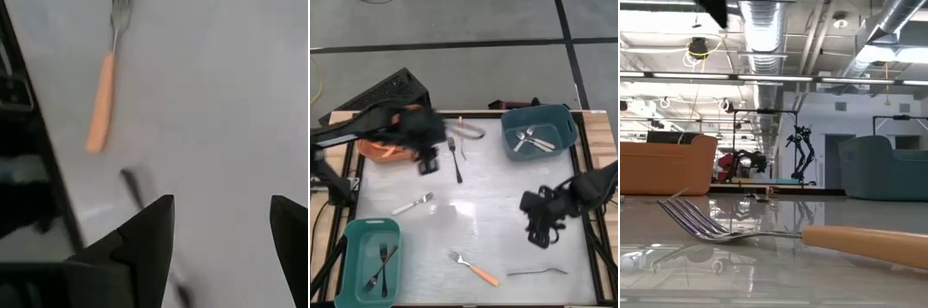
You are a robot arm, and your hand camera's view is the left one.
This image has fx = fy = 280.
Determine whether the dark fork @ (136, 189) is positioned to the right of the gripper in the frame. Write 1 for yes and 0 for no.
0
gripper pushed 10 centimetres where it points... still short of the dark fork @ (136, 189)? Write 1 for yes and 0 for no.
1
